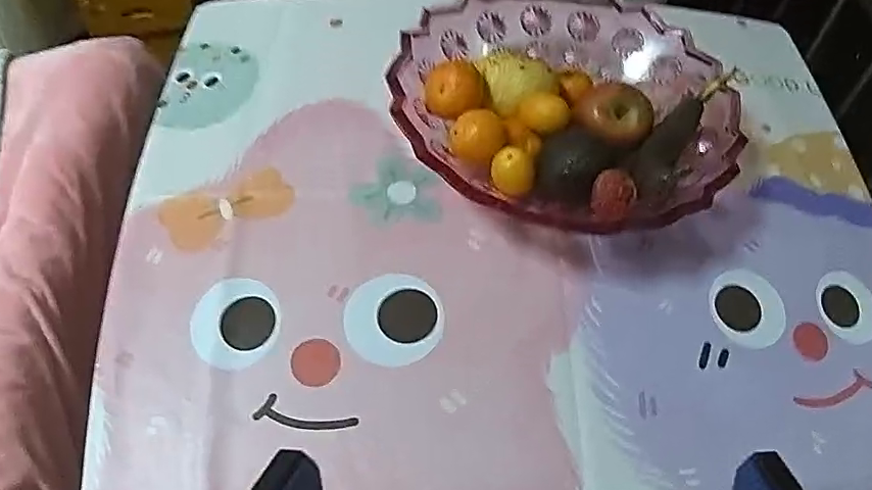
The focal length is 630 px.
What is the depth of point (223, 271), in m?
0.42
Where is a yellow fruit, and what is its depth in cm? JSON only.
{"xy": [481, 131], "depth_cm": 42.6}
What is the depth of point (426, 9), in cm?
47.1
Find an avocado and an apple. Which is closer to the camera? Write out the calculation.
Avocado: at (572, 158), depth ≈ 41.3 cm
Apple: at (617, 112), depth ≈ 46.8 cm
Comparison: 41.3 < 46.8
Answer: avocado
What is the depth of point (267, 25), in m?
0.54
